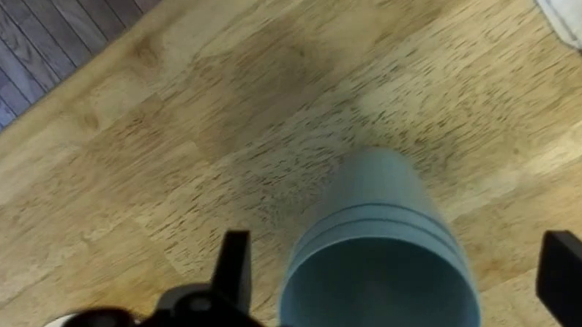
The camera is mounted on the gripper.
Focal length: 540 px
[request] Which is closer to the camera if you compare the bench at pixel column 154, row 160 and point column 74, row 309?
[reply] the bench at pixel column 154, row 160
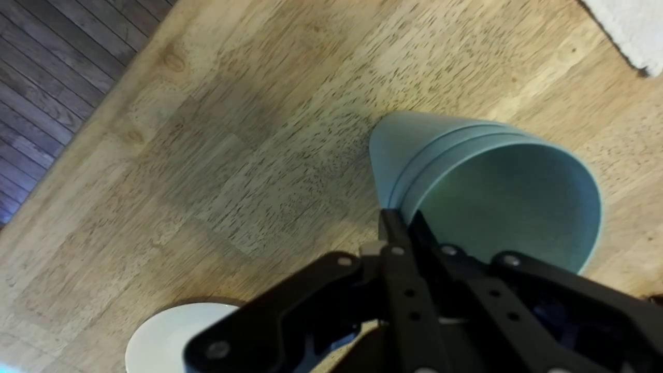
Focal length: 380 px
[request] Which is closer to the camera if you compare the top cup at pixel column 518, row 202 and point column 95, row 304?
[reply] the top cup at pixel column 518, row 202
